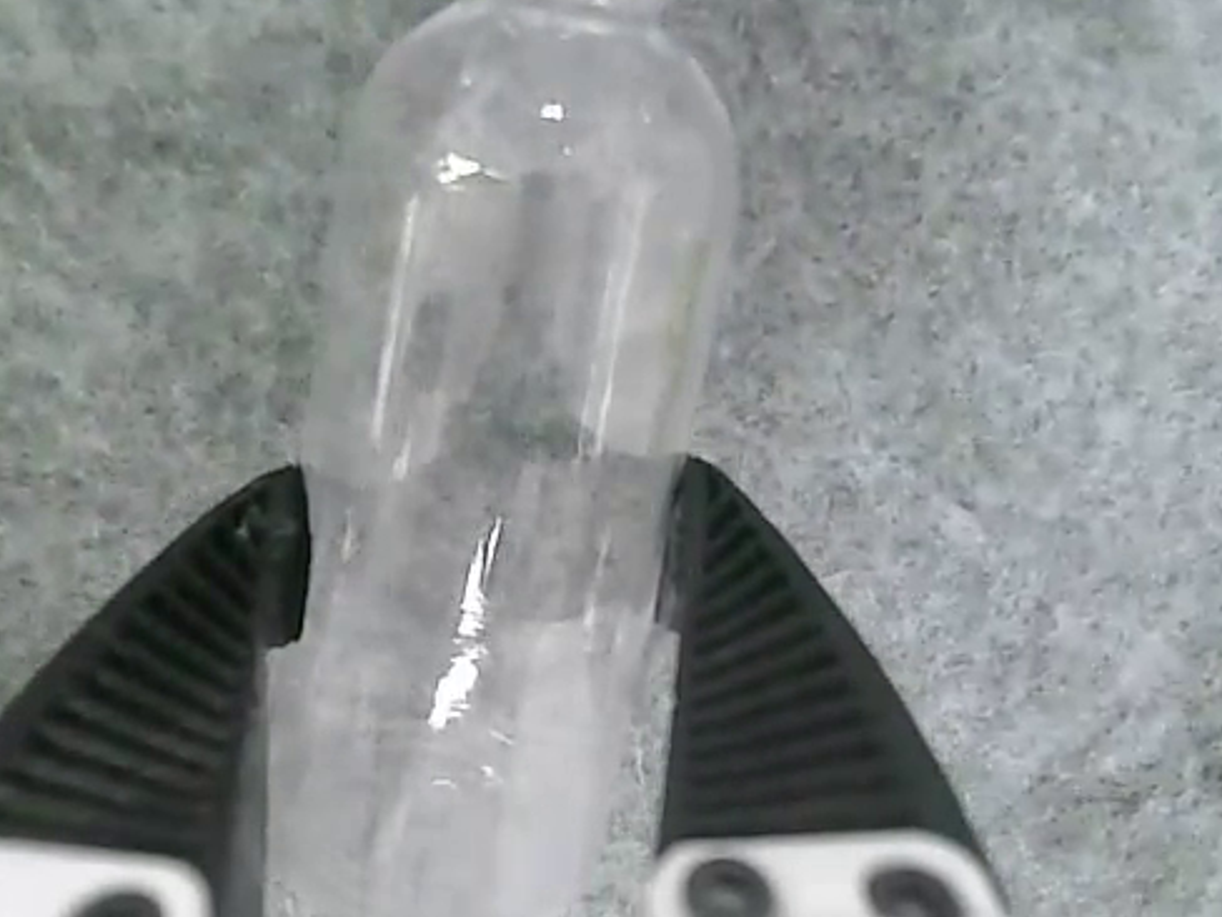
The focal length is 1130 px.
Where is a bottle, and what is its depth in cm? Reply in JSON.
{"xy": [532, 216], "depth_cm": 13.0}
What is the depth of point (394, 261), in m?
0.131
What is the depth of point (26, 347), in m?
0.133
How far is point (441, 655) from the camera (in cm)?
14.3
